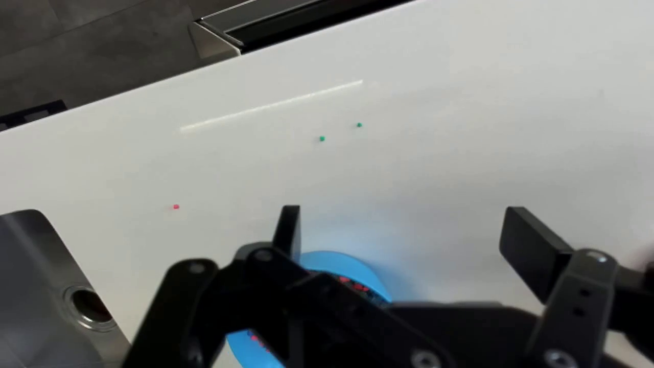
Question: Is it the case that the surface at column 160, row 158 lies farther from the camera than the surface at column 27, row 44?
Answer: no

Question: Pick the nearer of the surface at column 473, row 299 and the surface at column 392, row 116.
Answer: surface at column 392, row 116

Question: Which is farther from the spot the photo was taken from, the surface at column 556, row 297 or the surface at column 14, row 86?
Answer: surface at column 14, row 86

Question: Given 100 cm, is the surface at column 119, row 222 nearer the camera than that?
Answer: yes

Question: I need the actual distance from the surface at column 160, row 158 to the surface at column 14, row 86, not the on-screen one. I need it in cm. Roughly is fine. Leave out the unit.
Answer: 151

